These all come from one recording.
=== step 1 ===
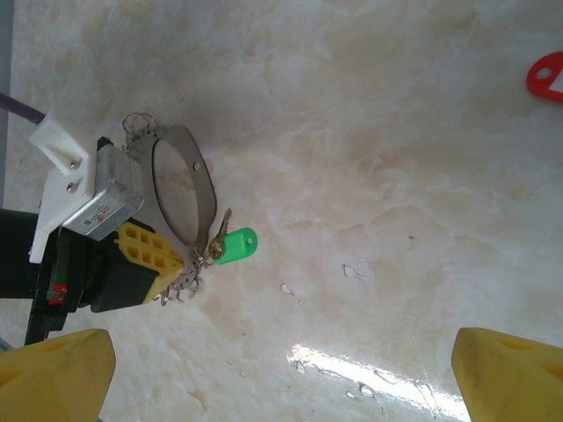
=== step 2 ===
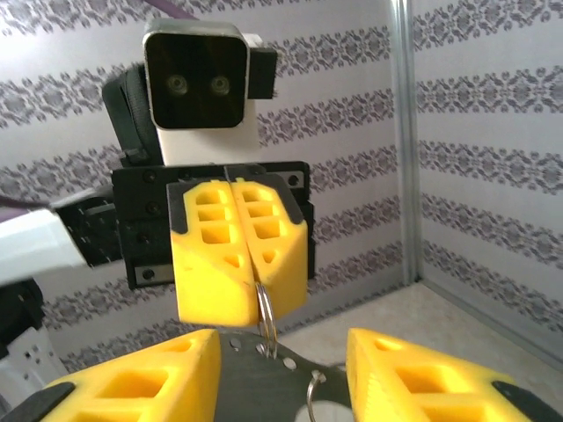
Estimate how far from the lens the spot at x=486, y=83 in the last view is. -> The depth is 63.8 cm.
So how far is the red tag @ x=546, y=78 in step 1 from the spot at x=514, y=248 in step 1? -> Somewhere around 8.2 cm.
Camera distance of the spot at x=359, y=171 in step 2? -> It's about 85.4 cm away.
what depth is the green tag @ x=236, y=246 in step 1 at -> About 27.3 cm from the camera.
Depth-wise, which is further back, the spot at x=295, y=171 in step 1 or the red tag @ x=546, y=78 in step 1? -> The spot at x=295, y=171 in step 1 is farther.
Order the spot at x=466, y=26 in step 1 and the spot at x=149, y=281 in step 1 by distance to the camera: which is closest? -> The spot at x=466, y=26 in step 1, by the look of it.
